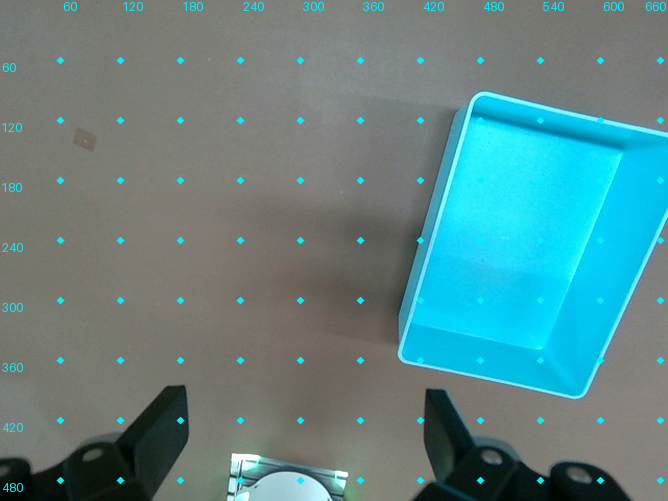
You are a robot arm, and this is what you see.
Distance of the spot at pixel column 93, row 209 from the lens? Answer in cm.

56.9 cm

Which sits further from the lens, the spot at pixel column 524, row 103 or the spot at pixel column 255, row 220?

the spot at pixel column 255, row 220

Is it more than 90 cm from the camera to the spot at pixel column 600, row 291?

no

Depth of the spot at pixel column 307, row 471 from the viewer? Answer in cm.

67.5 cm

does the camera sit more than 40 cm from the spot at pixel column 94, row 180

yes

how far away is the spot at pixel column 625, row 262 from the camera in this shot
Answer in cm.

46.9 cm

